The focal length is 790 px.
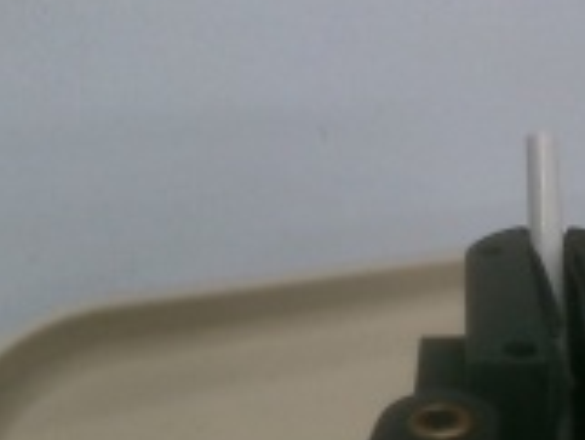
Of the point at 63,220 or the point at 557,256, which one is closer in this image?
the point at 557,256

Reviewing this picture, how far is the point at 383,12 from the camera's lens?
27.2 centimetres

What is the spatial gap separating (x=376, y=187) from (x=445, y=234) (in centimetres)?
2.3

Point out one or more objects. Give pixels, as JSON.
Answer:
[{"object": "thin white stick", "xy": [543, 183]}]

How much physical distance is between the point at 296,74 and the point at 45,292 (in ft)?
0.33

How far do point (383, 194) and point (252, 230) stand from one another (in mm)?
40

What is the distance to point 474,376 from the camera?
7.5 cm

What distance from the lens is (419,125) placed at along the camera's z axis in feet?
0.80

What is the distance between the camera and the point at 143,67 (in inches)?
9.13

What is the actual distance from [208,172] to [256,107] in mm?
29

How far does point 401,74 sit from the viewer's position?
0.836 ft

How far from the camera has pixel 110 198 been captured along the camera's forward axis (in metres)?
0.20

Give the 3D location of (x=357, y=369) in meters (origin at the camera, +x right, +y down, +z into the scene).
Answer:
(0.015, 0.034, 0.182)

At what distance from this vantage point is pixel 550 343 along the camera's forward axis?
79 millimetres

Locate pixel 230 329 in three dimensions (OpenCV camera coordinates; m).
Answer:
(-0.013, 0.024, 0.181)

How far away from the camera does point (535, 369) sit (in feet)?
0.24

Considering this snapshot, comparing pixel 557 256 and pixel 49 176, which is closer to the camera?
pixel 557 256

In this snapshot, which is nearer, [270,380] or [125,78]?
[270,380]
